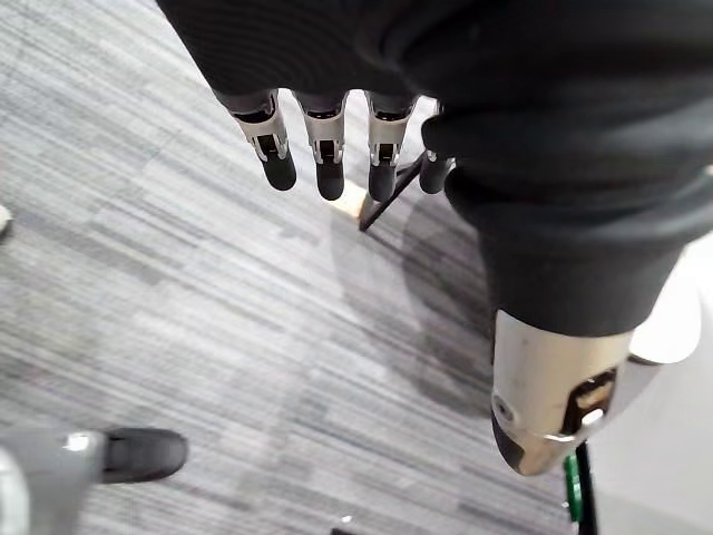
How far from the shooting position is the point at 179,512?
0.468m

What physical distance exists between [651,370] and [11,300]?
4.181 ft

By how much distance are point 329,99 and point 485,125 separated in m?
0.077

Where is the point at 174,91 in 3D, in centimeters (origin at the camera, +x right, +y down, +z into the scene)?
(-41.3, -40.1, 73.0)

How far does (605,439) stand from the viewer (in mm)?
796

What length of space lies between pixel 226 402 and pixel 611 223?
0.599 meters

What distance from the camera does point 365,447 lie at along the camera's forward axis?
619 mm

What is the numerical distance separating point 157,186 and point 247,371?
388mm

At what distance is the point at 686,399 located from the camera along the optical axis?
0.749 metres

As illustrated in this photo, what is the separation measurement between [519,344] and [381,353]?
2.066 ft

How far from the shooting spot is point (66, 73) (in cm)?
64.0

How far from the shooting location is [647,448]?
2.424 ft

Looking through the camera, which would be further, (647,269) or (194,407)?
(194,407)

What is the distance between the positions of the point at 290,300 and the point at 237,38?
0.611 metres

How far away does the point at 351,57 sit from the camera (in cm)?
7.5

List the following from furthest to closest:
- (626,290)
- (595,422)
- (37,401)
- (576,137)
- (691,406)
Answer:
(691,406)
(37,401)
(595,422)
(626,290)
(576,137)

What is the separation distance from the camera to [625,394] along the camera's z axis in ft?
2.706

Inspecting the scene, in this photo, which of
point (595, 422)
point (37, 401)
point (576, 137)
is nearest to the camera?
point (576, 137)

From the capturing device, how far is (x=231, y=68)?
8.4cm

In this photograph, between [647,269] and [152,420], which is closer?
[647,269]

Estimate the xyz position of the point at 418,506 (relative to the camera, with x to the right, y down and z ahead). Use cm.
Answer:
(9.6, 41.8, 61.7)

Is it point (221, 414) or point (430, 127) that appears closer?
point (430, 127)

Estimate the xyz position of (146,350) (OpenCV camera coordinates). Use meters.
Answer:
(-0.345, 0.114, 0.532)
